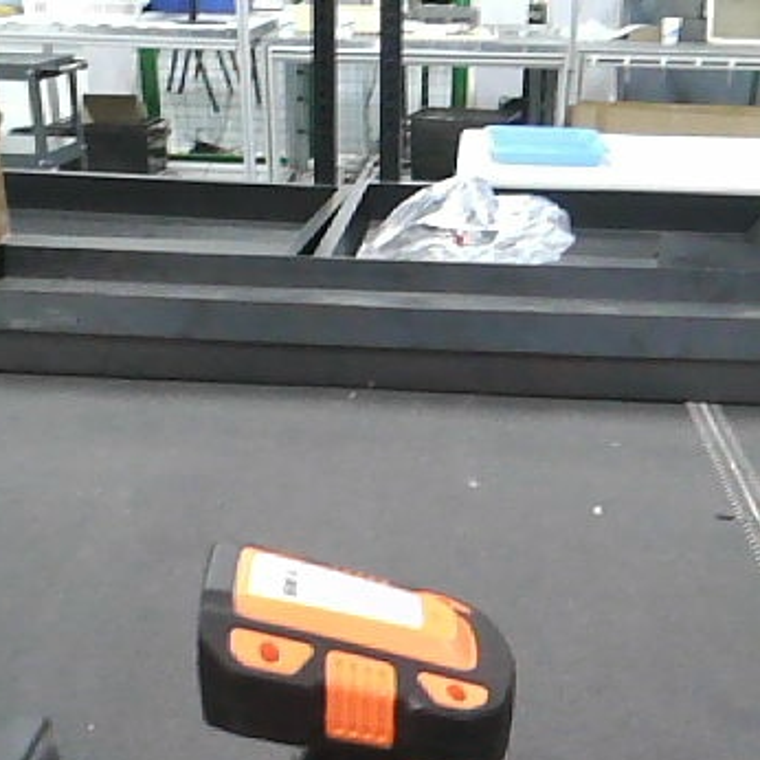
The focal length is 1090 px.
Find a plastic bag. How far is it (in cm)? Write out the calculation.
Pixel: (457, 220)
Endpoints: (388, 218), (570, 223)
Size in the image = √((570 − 388)² + (223 − 218)²) = 182 px
Physical size ≈ 28.4 cm
Depth = focal length × physical size / size in the image = 1090 × 28.4 / 182 = 170.1 cm
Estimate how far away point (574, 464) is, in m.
0.829
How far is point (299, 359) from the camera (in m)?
0.953
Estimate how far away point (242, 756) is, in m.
0.533
